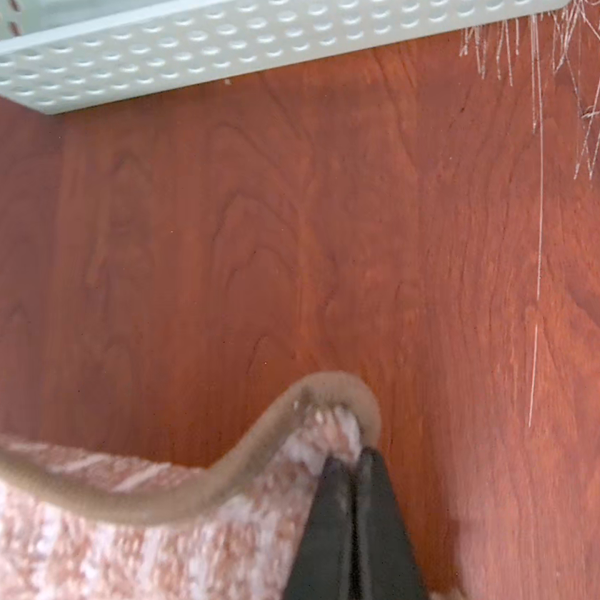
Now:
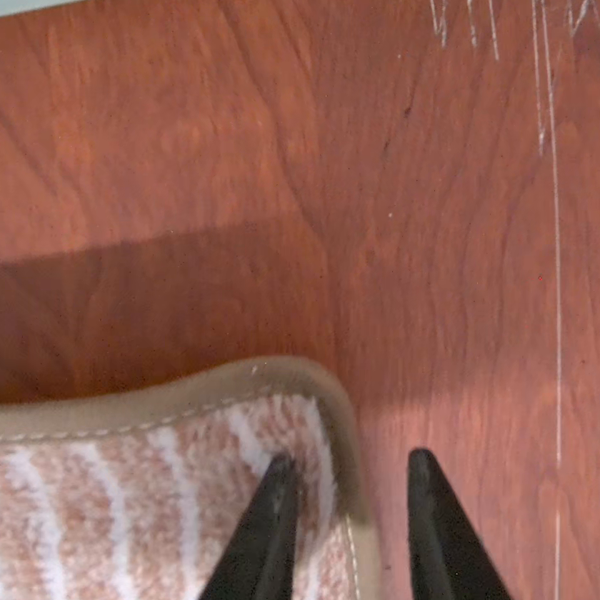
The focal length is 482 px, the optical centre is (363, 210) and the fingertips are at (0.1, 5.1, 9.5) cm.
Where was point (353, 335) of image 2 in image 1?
[428, 213]
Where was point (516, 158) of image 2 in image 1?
[519, 134]
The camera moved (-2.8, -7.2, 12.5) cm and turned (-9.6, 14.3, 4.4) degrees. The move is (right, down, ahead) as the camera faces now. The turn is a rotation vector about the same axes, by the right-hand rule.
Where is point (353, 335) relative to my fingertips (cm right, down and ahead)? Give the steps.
Match in image 1: (428, 213)
Lens distortion: small
Corrected for the turn = (428, 213) rotated by (9.6, -14.3, -4.4) degrees = (304, 131)
Disparity in y = 131 - 335 = -204 px
Pixels from centre = 131 - 210 = -79 px
Depth = (focal length · move down - pixels from centre · move ahead) / disparity = (482 · (-7.2) - (-79) · 12.5) / (-204) = (-3470.4 - (-987.5)) / (-204) = -2482.9 / (-204) = 12.2 cm
Right of the camera ≈ -0.2 cm
Down from the camera ≈ 3.0 cm
Offset = (right, down, depth) - fingertips = (-0.2, 3.0, 12.2) - (0.1, 5.1, 9.5) = (-0.3, -2.1, 2.7) cm
Between the fingers? no
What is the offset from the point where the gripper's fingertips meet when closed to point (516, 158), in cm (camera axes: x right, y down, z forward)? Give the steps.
Match in image 1: (519, 134)
Lens distortion: small
Corrected for the turn = (519, 134) rotated by (9.6, -14.3, -4.4) degrees = (388, 46)
Disparity in x = 388 - 516 = -128 px
Pixels from centre = 388 - 363 = 25 px
Depth = (focal length · move right - pixels from centre · move ahead) / disparity = (482 · (-2.8) - 25 · 12.5) / (-128) = (-1349.6 - 312.5) / (-128) = -1662.1 / (-128) = 13.0 cm
Right of the camera = (x - centre x) · depth / focal length = (516 - 363) · 13.0 / 482 = 4.1 cm
Down from the camera = (y - centre y) · depth / focal length = (158 - 210) · 13.0 / 482 = -1.4 cm
Offset = (right, down, depth) - fingertips = (4.1, -1.4, 13.0) - (0.1, 5.1, 9.5) = (4.0, -6.5, 3.5) cm
Between the fingers? no
